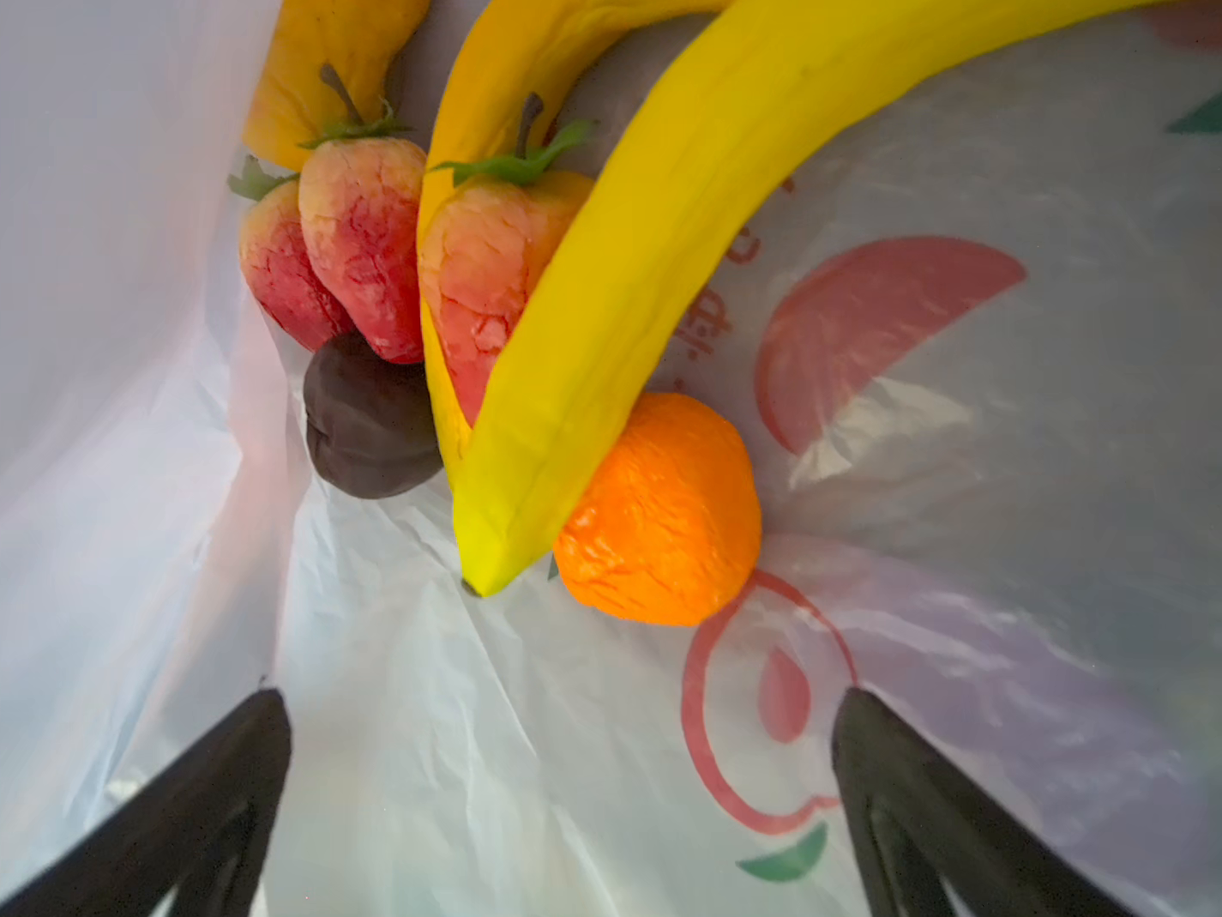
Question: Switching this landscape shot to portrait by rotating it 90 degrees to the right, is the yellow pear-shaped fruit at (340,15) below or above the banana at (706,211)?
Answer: above

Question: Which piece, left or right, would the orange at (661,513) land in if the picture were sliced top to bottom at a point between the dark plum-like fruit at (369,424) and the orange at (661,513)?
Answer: right

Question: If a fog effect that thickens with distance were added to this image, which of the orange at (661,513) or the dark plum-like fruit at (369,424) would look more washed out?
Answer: the dark plum-like fruit

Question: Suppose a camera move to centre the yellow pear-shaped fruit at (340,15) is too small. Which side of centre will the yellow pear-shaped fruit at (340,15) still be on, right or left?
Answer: left

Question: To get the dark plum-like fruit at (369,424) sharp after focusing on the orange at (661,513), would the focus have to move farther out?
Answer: yes

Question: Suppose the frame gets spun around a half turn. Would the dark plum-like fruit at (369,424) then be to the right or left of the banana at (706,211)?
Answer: right

